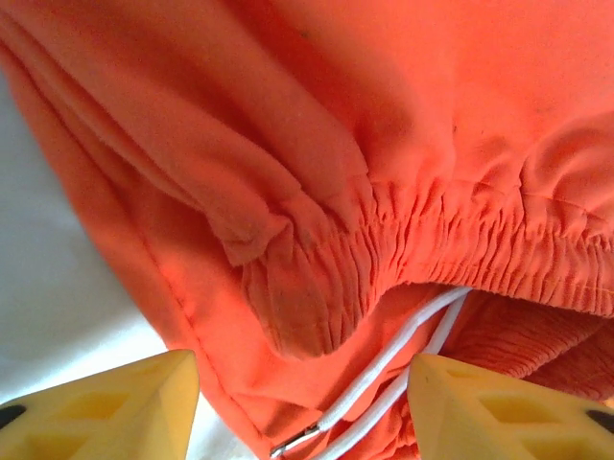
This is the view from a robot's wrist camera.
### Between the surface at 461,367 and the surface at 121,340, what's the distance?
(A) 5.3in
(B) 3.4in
B

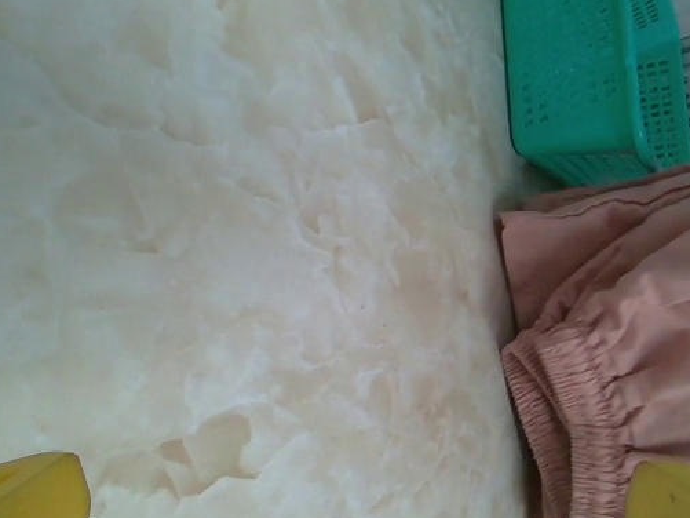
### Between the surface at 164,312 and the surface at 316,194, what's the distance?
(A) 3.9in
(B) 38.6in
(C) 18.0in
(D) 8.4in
A

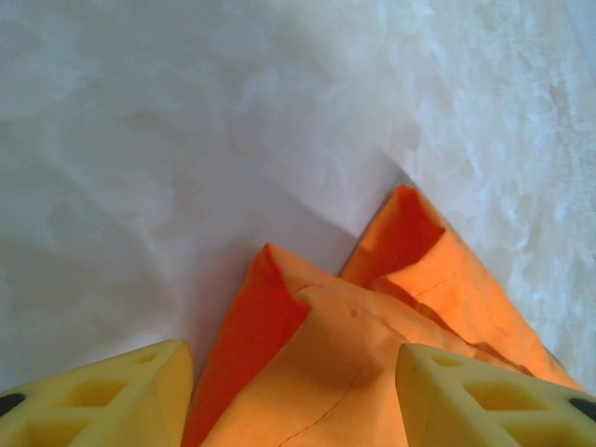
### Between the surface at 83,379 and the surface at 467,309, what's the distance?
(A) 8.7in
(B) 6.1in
B

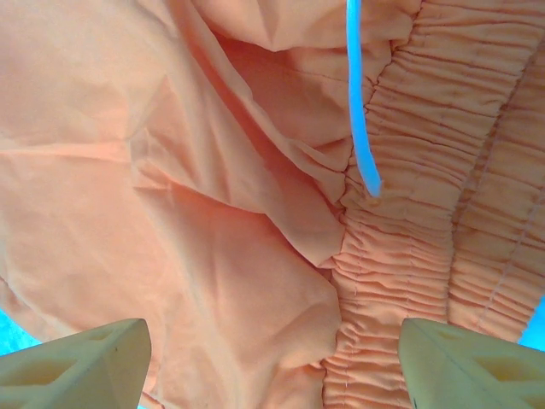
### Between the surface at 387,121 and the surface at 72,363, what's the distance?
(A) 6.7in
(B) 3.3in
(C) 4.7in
C

